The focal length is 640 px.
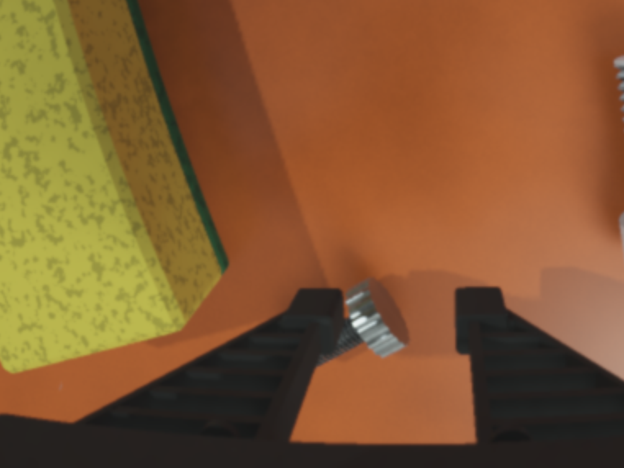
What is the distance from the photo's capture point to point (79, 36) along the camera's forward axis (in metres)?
0.120

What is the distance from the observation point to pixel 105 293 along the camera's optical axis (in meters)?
0.134

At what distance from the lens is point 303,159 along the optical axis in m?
0.156

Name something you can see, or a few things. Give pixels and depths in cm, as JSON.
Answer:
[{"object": "sponge", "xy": [54, 157], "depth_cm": 12.6}, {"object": "bolt", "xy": [370, 321], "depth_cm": 14.7}]

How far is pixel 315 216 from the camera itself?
160 mm

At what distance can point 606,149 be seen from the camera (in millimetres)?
142

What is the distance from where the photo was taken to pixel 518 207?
150mm

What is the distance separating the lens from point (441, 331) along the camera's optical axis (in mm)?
164

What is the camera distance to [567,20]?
0.441 ft

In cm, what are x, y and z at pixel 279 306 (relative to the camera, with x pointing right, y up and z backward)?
(-0.9, -1.9, -17.0)

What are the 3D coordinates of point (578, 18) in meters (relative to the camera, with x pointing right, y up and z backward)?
(0.061, 0.051, -0.134)
